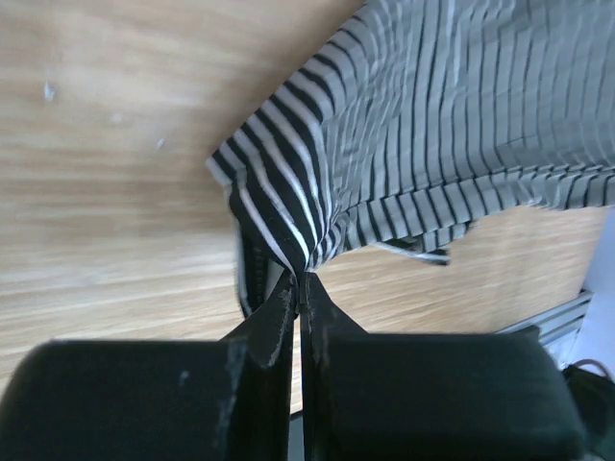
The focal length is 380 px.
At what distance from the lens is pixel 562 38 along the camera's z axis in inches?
9.42

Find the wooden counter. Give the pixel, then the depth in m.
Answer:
(96, 144), 0.159 m

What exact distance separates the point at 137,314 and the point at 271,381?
169 mm

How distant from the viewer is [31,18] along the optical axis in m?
0.135

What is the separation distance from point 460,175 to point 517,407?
232 millimetres

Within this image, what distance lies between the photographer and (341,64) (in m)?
0.183

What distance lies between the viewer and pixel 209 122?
0.184 m

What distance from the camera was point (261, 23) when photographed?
0.602ft

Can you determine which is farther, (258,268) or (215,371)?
(258,268)

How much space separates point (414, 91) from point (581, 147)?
4.74 inches

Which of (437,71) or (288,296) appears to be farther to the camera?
(437,71)

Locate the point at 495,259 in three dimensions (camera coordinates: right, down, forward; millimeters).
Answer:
(201, 29, 404)

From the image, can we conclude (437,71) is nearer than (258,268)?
No

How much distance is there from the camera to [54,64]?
0.468 ft

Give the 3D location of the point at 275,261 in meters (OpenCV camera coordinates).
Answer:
(-0.014, 0.012, 0.157)

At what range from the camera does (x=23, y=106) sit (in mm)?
141

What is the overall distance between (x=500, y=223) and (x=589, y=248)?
0.301 meters

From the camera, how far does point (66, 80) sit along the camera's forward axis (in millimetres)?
146
